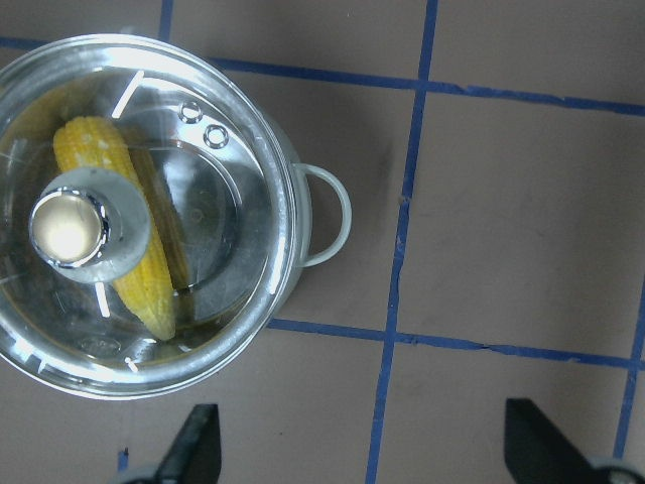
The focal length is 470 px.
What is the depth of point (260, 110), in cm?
30.1
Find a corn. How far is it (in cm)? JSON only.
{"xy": [88, 141], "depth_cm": 34.4}
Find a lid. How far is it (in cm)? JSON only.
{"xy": [155, 282], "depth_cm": 35.2}
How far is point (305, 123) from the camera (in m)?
0.43
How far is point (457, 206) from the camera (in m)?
0.44
